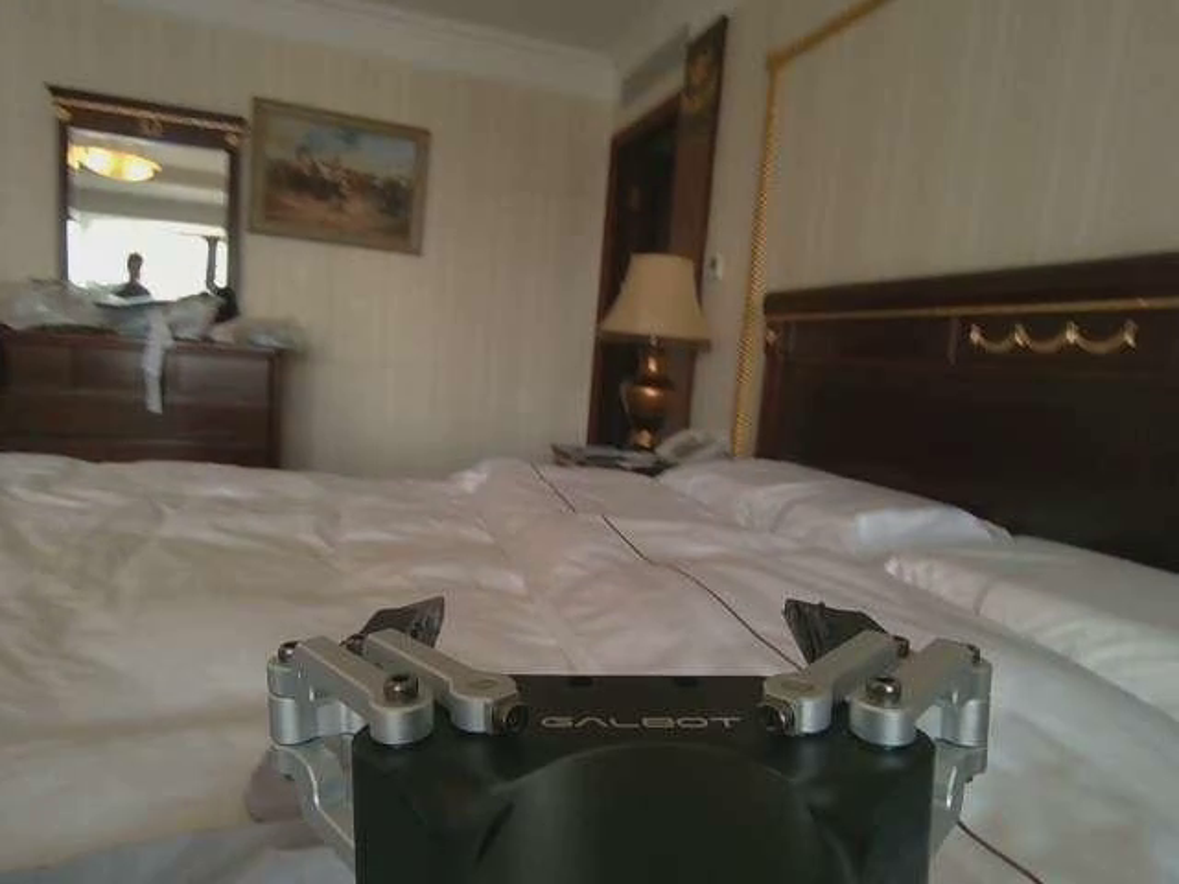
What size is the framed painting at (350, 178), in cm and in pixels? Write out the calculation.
Physical span ≈ 79.8 cm
Edges: (253, 165), (425, 188)
Span in pixels = √((425 − 253)² + (188 − 165)²) = 174 px
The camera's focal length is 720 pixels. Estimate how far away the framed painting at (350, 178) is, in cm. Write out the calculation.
Depth = focal length × physical span ÷ span in pixels = 720 × 79.8 ÷ 174 = 330.2 cm
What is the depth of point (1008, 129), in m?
1.573
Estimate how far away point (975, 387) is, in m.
1.576
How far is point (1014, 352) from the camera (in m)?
1.486
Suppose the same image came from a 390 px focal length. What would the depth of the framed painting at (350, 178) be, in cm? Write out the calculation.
Depth = focal length × physical span ÷ span in pixels = 390 × 79.8 ÷ 174 = 178.9 cm
